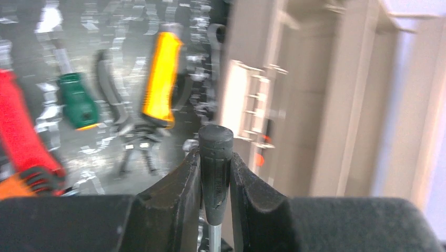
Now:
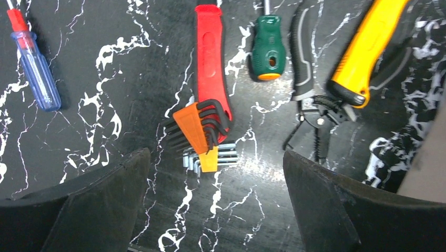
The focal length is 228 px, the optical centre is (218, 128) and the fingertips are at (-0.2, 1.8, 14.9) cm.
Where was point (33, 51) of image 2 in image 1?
out of view
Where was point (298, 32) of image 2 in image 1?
[102, 81]
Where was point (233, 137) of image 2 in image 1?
[71, 184]
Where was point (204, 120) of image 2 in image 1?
[33, 187]
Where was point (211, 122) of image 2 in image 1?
[41, 186]
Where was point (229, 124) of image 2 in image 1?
[61, 179]
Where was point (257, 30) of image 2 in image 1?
[60, 89]
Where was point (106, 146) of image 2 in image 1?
out of view
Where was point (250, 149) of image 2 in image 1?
[92, 187]
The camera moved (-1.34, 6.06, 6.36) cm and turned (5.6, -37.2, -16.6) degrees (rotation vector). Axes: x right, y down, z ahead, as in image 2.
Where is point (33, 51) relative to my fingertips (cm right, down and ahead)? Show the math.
Same point in image 1: out of view, so can't triangulate
Depth ≈ 22.9 cm
Right of the camera ≈ -18.9 cm
Down from the camera ≈ -7.9 cm
Offset = (right, down, depth) - fingertips = (-18.9, -7.9, 22.9) - (-0.2, 1.8, 14.9) = (-18.7, -9.7, 8.0) cm
Between the fingers? no
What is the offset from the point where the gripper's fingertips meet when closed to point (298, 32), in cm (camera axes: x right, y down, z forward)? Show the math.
Same point in image 1: (102, 81)
Lens distortion: small
Without the rotation = (102, 81) rotated by (-5.6, 37.2, 16.6) degrees = (271, 100)
Parallax in y = 100 - 32 = 68 px
Pixels from centre = 100 - 128 = -28 px
Depth = (focal length × move down - pixels from centre × move ahead) / parallax = (228 × 6.06 - (-28) × 6.36) / 68 = (1381.68 - (-178.08)) / 68 = 1559.76 / 68 = 22.9 cm
Right of the camera ≈ 8.1 cm
Down from the camera ≈ -9.8 cm
Offset = (right, down, depth) - fingertips = (8.1, -9.8, 22.9) - (-0.2, 1.8, 14.9) = (8.3, -11.6, 8.0) cm
Between the fingers? no
